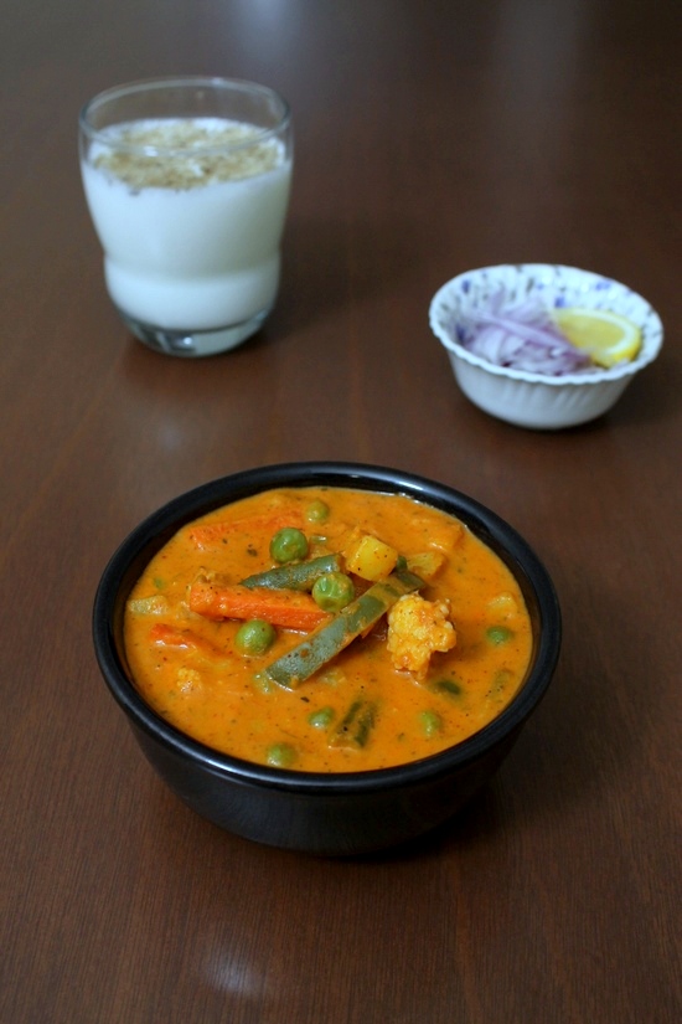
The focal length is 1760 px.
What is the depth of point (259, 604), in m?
0.50
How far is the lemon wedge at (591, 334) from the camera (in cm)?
66.2
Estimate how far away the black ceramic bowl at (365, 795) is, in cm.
45.8
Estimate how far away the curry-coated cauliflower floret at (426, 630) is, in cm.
48.0
